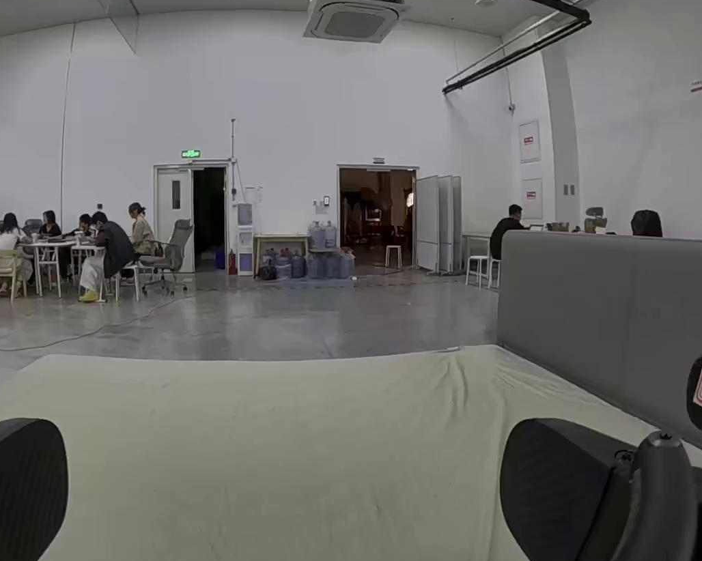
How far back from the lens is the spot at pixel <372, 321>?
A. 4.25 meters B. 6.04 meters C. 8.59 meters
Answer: A
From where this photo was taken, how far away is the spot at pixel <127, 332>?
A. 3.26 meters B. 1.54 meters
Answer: A
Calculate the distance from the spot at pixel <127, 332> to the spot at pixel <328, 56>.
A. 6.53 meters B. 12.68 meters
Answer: A
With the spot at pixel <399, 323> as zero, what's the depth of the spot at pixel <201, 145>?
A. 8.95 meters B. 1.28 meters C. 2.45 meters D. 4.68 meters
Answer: C
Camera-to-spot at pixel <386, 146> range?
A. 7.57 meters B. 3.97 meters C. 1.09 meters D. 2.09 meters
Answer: A
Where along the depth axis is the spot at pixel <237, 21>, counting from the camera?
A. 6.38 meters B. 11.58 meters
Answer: A
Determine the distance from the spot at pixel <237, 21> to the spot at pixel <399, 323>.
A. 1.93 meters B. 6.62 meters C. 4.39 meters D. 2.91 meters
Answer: B
